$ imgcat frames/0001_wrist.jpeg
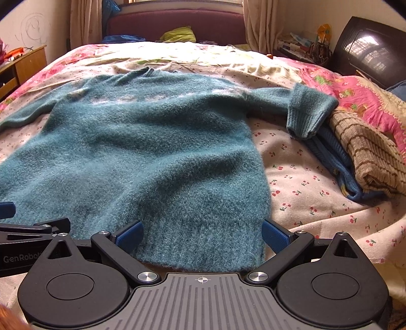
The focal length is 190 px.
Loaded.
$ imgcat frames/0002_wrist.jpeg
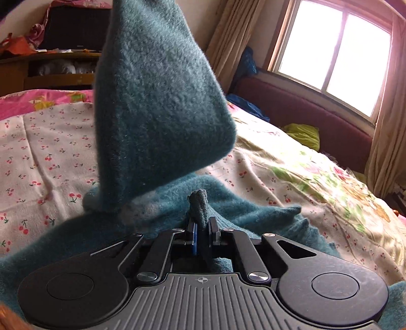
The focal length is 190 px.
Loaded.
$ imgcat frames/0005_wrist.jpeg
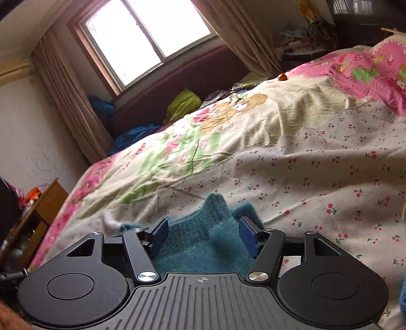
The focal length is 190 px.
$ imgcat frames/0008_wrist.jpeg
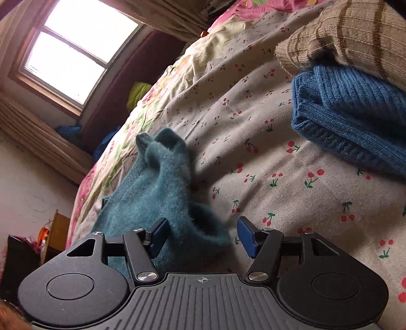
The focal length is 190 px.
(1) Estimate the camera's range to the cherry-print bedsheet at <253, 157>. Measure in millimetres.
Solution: 183 millimeters.
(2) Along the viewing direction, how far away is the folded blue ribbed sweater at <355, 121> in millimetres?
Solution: 86 millimeters.
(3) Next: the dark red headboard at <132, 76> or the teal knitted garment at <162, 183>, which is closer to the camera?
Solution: The teal knitted garment.
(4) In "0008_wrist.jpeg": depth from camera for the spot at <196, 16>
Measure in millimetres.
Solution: 1240 millimeters.
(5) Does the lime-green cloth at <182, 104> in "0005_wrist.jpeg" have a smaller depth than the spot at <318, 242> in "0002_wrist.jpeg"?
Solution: No.
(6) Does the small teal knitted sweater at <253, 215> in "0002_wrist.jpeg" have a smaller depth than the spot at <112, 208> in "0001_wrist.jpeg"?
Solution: No.
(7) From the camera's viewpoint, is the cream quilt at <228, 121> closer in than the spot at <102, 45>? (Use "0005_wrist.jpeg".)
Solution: Yes.
